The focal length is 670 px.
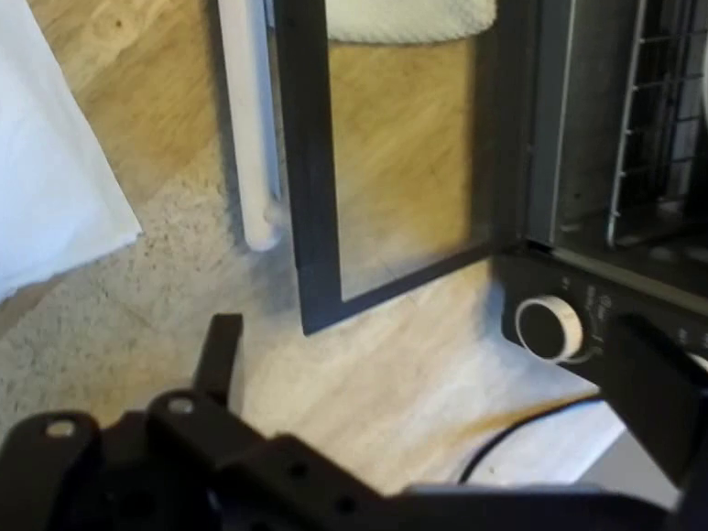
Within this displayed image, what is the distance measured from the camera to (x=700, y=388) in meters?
0.13

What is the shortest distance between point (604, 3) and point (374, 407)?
297mm

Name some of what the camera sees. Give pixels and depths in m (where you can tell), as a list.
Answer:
- round dark knob [546,330]: 0.434 m
- silvery wire rack [634,90]
- pale cream bar handle [243,90]: 0.344 m

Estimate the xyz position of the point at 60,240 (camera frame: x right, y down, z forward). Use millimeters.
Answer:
(-147, -13, 325)

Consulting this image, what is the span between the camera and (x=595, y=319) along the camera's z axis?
418 mm

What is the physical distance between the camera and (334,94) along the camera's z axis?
0.38 m

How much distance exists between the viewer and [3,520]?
8.5cm

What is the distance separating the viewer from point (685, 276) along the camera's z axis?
392 millimetres

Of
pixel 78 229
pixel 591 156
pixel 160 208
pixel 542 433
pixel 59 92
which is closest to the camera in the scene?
pixel 59 92

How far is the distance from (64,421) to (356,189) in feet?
1.04

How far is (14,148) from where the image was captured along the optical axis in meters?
0.30

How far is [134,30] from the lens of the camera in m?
0.31

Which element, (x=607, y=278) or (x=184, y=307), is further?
(x=607, y=278)

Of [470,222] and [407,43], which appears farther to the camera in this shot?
[470,222]

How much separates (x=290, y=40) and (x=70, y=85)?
4.21 inches

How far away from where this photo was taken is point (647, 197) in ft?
1.50

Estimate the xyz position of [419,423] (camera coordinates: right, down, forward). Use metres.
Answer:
(0.048, 0.120, 0.518)

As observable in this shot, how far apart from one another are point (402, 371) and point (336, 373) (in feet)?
0.18
